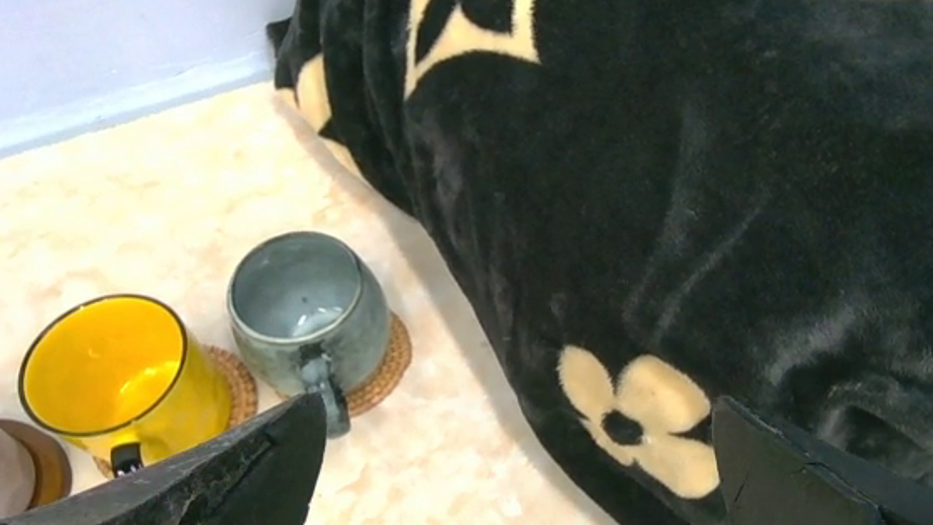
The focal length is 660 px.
how far left or right do the fingers have to go to be in line with the yellow cup at 109,369
Roughly 26.5 centimetres left for the yellow cup at 109,369.
If I wanted my jaws lined up with the black blanket at 754,166, how far would I slide sideways?
Around 8.9 centimetres right.
Side offset from my fingertips to the grey-green cup at 310,309?
Best guess: 15.5 centimetres left.
Distance the end effector must still advance to draw even with the black blanket at 754,166?
Approx. 13.0 centimetres.
